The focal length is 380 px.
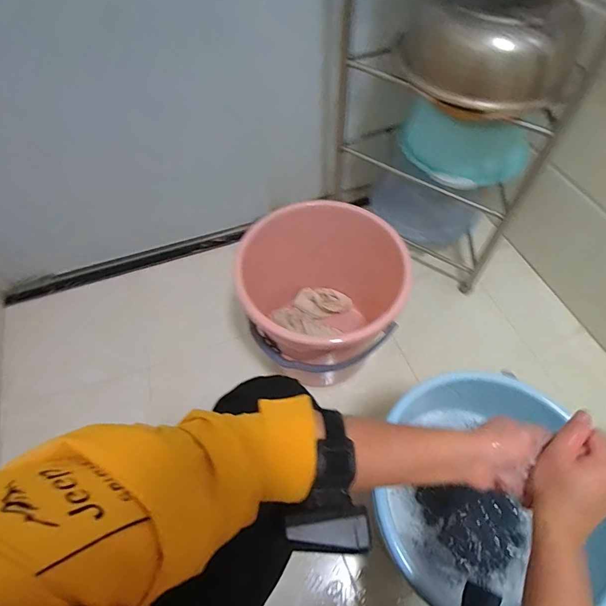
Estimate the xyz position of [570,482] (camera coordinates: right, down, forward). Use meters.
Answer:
(0.243, 0.162, 0.341)

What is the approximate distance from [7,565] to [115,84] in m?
0.616

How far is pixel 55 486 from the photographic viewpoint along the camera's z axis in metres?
0.211

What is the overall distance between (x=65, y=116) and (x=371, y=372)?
0.742 meters

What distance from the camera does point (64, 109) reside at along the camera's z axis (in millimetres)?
504

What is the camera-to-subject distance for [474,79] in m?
0.641

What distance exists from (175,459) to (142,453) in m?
0.021

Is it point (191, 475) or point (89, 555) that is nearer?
point (89, 555)

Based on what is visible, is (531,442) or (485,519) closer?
(531,442)

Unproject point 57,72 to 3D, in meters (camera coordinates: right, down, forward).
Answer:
(-0.284, -0.269, 0.452)

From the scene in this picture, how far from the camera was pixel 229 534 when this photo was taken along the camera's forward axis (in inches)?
11.56

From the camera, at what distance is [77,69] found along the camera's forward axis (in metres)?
0.485

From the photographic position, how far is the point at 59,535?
18.8 centimetres

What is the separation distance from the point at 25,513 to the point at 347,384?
2.538ft

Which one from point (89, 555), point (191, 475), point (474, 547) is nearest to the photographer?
point (89, 555)

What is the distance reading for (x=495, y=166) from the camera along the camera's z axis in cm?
80.4

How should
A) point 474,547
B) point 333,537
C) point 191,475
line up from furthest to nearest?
point 474,547
point 333,537
point 191,475

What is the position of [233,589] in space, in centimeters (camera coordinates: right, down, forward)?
(-7.1, 29.7, 41.6)

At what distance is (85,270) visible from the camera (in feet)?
3.599

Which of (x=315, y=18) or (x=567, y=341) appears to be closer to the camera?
(x=315, y=18)

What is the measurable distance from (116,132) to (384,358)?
0.703 meters

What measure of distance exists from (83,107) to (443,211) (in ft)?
2.756

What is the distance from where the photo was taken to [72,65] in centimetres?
47.4
